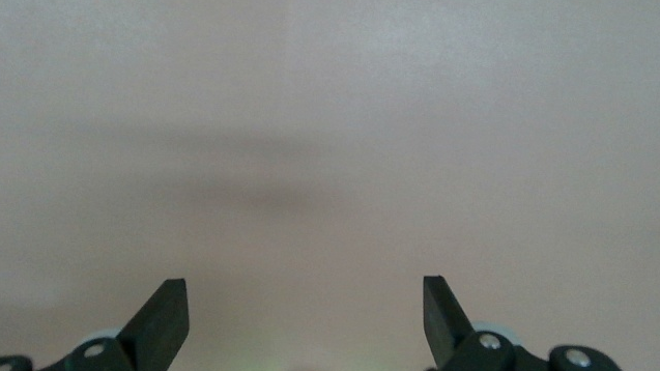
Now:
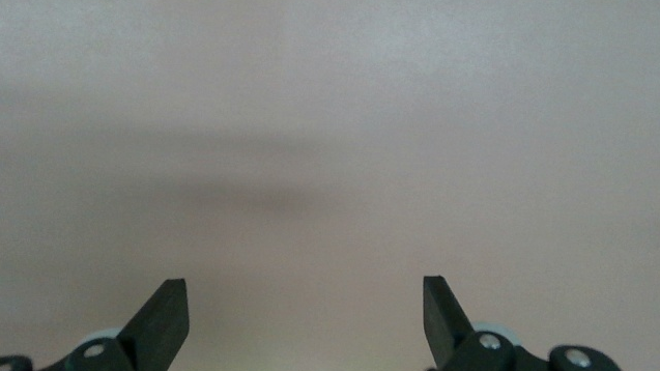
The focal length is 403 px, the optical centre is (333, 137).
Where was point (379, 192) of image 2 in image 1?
[379, 181]
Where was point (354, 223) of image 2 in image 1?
[355, 212]
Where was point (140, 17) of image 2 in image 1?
[145, 6]
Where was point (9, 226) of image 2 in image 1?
[13, 212]
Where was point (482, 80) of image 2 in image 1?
[481, 72]
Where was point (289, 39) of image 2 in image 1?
[292, 30]
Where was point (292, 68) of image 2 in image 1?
[295, 59]
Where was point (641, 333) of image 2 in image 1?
[633, 321]
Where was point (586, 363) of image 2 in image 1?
on the gripper
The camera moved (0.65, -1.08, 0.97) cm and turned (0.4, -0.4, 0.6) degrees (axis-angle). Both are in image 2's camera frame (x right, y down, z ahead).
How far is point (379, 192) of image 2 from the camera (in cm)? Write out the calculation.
Match in image 1: (379, 181)
Lens distortion: small
Corrected for the turn = (379, 181) rotated by (-0.4, 0.4, -0.6) degrees = (382, 183)
Parallax in y = 183 - 192 = -9 px, too small to triangulate
Depth ≈ 60.7 cm
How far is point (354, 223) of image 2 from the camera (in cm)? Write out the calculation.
Match in image 1: (355, 212)
Lens distortion: small
Corrected for the turn = (355, 212) rotated by (-0.4, 0.4, -0.6) degrees = (359, 215)
Parallax in y = 215 - 223 = -8 px, too small to triangulate
Depth ≈ 61.6 cm
